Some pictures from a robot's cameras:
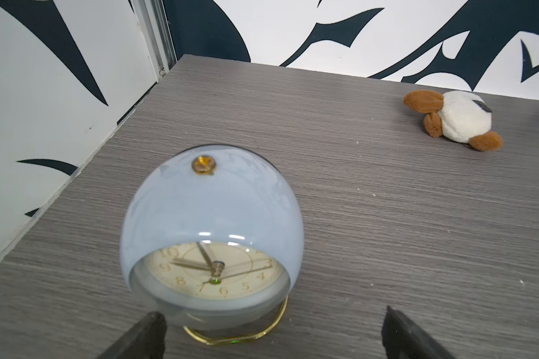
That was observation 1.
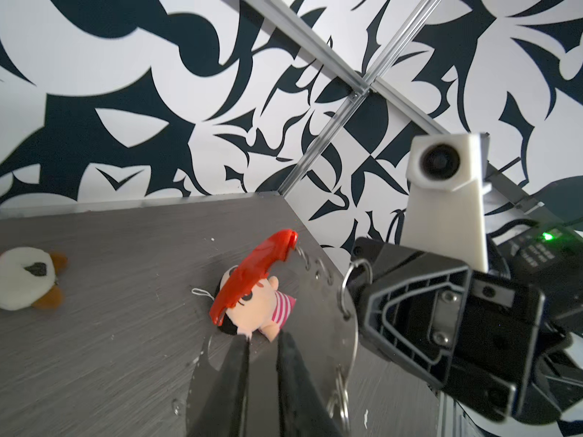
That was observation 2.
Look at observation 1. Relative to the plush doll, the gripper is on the left.
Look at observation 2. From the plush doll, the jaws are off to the right as seen in the photo.
